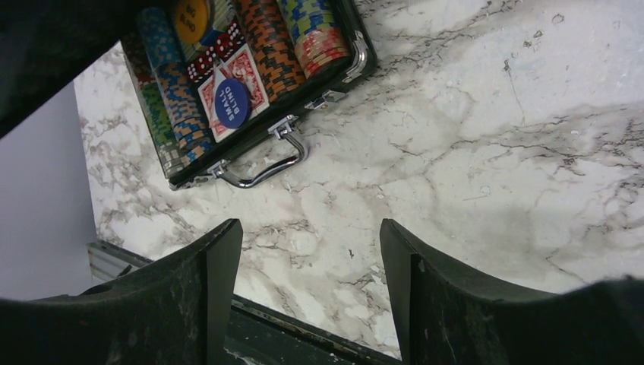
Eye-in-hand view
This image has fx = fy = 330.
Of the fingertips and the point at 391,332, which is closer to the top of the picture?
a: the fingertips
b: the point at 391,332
a
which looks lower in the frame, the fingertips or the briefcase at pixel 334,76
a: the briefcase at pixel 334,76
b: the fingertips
b
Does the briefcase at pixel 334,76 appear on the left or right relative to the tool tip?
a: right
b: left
a
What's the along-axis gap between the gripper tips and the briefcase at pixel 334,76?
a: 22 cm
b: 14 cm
b
